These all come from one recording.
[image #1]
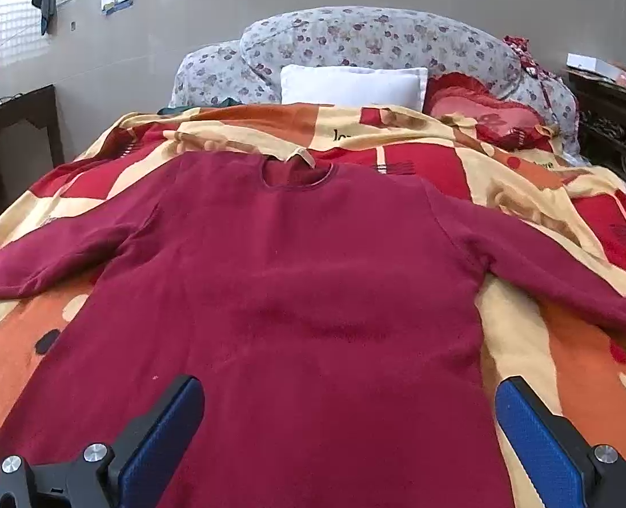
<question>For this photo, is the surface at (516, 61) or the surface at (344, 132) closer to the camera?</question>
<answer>the surface at (344, 132)</answer>
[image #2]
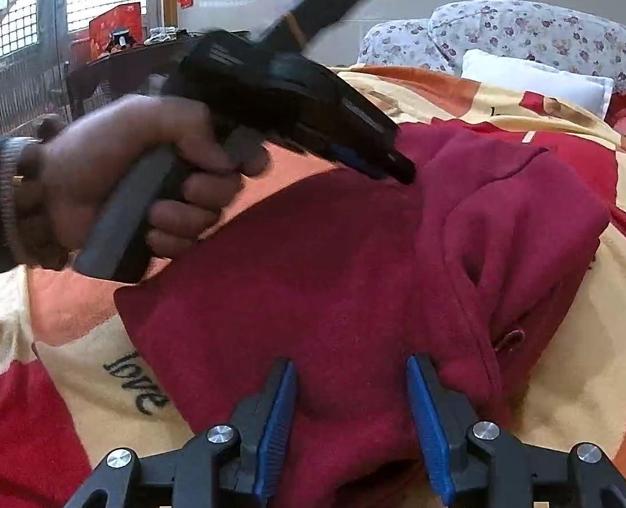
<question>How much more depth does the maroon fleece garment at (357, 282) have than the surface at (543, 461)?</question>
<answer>roughly 7 centimeters</answer>
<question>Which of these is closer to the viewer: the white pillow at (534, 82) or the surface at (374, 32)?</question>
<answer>the white pillow at (534, 82)</answer>
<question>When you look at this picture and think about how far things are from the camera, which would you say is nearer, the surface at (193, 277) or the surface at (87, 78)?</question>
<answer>the surface at (193, 277)</answer>
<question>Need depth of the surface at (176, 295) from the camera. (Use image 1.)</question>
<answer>roughly 29 centimeters</answer>
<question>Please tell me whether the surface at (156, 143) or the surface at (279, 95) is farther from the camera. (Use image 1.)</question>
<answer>the surface at (279, 95)</answer>
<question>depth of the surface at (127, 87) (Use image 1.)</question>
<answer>roughly 131 centimeters</answer>
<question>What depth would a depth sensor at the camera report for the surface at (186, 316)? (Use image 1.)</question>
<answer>roughly 27 centimeters</answer>
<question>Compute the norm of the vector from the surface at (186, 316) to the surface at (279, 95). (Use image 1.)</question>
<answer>roughly 86 centimeters</answer>
